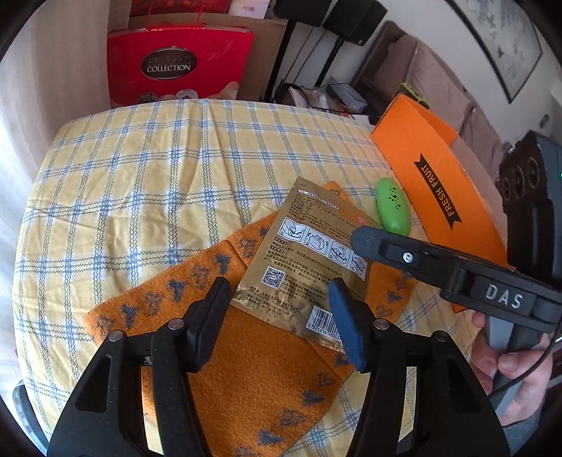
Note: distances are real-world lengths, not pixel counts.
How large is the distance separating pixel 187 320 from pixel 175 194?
0.342 ft

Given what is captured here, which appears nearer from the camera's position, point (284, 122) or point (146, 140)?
point (146, 140)

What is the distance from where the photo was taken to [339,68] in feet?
2.612

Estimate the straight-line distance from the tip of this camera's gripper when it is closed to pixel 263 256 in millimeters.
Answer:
20

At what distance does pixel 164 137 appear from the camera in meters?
0.173

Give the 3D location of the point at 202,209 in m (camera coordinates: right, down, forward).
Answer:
(-0.056, -0.013, 0.152)

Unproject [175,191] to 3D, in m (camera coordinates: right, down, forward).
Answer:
(-0.079, -0.027, 0.151)

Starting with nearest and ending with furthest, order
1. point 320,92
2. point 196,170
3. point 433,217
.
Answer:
1. point 196,170
2. point 433,217
3. point 320,92

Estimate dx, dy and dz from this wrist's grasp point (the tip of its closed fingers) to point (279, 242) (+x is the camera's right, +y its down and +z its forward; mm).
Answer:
(1, -24, 14)

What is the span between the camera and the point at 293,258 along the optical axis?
141mm

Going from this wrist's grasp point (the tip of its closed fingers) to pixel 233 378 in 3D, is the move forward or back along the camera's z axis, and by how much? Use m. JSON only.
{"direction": "back", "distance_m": 0.038}

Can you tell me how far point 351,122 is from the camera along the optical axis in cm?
30.6

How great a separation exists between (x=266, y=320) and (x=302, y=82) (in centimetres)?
100.4

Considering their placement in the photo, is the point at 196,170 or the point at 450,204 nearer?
the point at 196,170

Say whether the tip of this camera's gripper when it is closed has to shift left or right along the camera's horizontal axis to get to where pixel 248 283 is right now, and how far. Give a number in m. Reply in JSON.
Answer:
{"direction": "left", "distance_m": 0.018}

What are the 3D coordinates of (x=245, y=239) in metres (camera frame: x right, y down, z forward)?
(-0.022, 0.008, 0.139)

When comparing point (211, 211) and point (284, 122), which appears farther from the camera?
point (284, 122)

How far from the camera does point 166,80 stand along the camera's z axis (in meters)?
0.329

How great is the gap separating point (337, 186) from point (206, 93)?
0.393 metres

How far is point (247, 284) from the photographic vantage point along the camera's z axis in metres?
0.125

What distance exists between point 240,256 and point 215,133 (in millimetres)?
132

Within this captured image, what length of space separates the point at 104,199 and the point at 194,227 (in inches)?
3.19

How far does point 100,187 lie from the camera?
0.426 ft

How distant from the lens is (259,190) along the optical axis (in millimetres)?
178

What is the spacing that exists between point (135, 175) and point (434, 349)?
0.701 ft

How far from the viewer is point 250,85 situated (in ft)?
1.641

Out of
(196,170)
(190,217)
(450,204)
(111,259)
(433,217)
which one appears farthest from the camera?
(433,217)
